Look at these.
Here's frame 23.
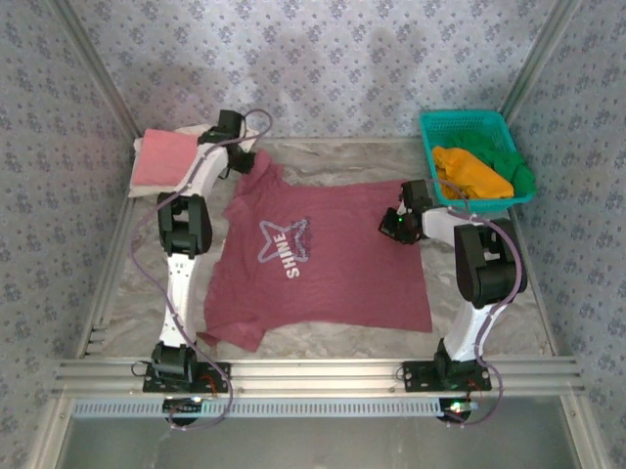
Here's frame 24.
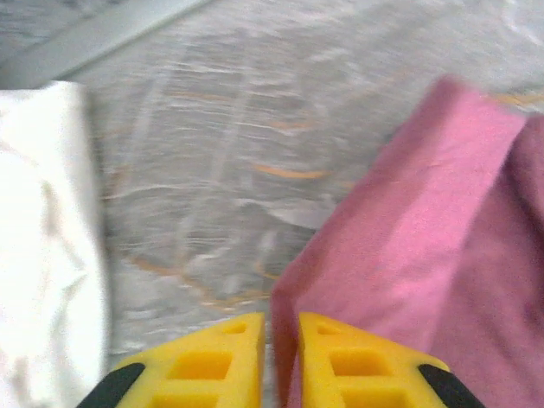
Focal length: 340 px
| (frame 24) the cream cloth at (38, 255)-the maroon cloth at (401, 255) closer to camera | maroon cloth |
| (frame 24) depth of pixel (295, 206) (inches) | 5.5 |
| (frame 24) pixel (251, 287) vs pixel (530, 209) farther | pixel (251, 287) |
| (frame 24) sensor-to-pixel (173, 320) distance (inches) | 5.7 |
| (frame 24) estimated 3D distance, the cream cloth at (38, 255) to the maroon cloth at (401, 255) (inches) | 5.4 |
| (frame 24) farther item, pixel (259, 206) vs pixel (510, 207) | pixel (259, 206) |
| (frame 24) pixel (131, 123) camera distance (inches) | 6.1 |
